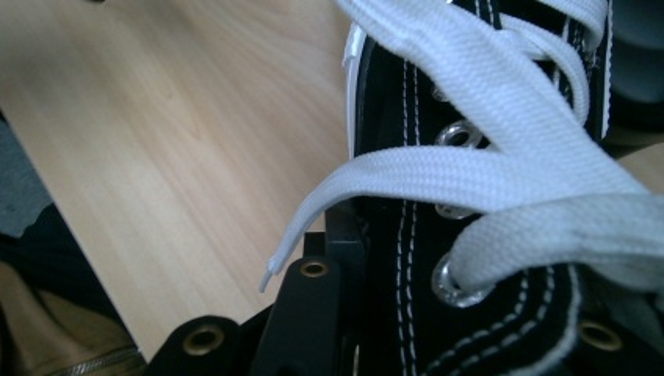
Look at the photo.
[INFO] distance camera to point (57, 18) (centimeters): 32.4
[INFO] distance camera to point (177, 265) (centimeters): 25.8
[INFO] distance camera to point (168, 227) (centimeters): 26.5
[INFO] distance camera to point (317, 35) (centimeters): 29.7
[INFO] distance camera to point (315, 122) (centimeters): 27.7
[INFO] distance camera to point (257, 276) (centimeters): 25.1
